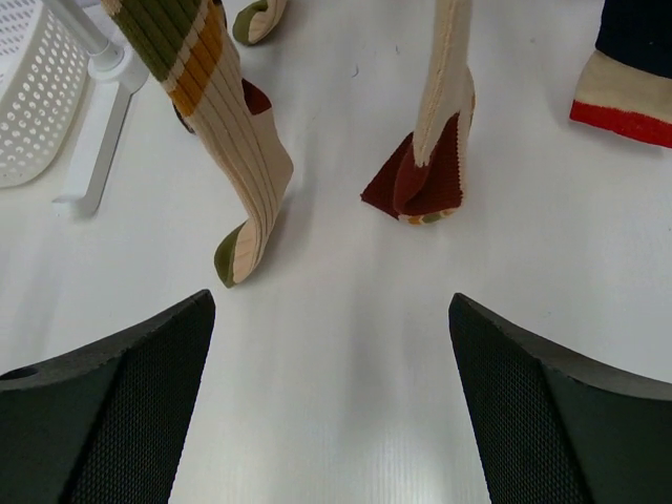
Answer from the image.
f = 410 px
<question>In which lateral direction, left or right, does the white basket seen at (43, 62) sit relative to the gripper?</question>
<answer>left</answer>
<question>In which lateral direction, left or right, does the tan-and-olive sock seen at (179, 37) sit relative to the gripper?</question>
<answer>left</answer>
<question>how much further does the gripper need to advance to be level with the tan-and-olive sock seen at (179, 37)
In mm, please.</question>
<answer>107 millimetres</answer>
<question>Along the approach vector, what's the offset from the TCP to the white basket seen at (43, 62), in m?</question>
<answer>0.323 metres</answer>
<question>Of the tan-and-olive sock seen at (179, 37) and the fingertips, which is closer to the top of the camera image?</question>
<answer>the tan-and-olive sock seen at (179, 37)</answer>
